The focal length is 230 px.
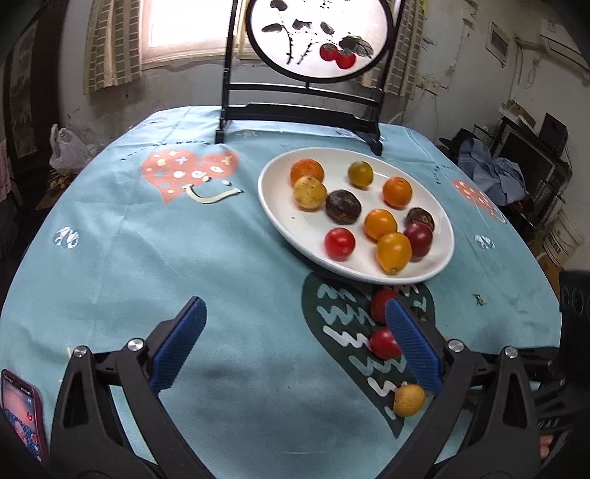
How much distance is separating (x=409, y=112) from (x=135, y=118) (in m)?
1.482

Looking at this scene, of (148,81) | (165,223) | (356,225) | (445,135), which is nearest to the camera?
(165,223)

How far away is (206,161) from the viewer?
0.321 metres

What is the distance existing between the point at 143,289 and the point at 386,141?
0.614 meters

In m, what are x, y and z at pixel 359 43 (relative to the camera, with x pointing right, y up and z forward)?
(0.131, 0.389, 0.327)

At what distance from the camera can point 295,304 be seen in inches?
7.37

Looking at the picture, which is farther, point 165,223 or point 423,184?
point 423,184

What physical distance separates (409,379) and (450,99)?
1.509 metres

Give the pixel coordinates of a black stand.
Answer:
(317, 37)

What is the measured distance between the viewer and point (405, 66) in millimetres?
735

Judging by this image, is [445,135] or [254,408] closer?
[254,408]

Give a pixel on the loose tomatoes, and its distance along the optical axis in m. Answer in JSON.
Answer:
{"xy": [382, 343], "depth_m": 0.151}

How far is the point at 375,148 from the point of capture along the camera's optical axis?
0.466 metres

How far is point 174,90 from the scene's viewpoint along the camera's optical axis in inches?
32.24

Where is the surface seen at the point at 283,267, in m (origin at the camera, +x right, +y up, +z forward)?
(-0.011, -0.031, 0.208)

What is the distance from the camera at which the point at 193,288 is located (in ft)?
0.588

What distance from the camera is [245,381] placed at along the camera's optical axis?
0.135 metres

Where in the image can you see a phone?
(20,413)

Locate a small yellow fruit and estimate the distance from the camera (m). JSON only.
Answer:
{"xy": [408, 400], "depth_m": 0.116}

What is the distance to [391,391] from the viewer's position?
137 mm

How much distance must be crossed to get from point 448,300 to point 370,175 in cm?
20.2

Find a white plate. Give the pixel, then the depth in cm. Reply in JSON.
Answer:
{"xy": [291, 217], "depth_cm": 25.4}
